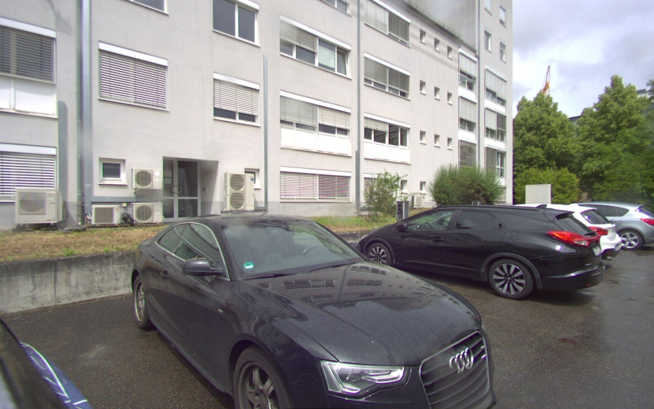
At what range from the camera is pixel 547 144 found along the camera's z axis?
35933 mm

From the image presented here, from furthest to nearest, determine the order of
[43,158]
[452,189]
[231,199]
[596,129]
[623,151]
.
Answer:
[596,129] → [623,151] → [452,189] → [231,199] → [43,158]

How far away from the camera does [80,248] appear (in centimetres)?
558

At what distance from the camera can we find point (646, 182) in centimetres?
2072

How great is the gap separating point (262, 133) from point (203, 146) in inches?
98.1

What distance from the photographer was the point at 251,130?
1306 centimetres

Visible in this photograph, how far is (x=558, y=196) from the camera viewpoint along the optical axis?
23808 millimetres

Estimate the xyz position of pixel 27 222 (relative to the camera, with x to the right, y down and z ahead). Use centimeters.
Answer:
(-728, 45, 840)

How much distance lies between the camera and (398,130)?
19698 millimetres

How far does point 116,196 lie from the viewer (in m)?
10.0

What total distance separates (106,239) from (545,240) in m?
7.86

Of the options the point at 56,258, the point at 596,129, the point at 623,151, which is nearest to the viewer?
the point at 56,258

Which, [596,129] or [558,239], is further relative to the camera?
[596,129]

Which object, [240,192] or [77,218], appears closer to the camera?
[77,218]

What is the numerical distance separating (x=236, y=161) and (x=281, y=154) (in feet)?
6.85

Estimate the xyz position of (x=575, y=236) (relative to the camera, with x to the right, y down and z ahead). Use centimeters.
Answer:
(365, 47, 489)

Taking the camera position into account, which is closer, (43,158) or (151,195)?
(43,158)

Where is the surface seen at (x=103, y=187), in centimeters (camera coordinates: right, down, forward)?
(-633, -44, 983)

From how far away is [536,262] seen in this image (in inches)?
200

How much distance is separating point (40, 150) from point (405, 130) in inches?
685

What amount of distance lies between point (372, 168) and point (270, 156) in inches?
248

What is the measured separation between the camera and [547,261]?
4.85m

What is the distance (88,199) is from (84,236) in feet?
7.84
